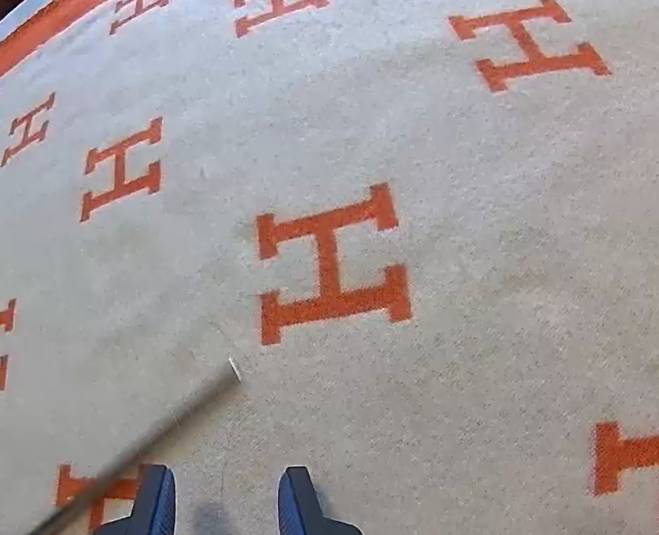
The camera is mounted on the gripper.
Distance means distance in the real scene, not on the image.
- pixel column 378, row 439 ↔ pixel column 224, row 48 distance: 18.5 cm
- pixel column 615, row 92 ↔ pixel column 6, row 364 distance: 26.5 cm
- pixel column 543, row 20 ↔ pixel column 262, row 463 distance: 18.4 cm
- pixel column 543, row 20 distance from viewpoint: 16.3 cm
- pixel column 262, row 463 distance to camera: 13.1 cm
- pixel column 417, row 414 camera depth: 12.3 cm
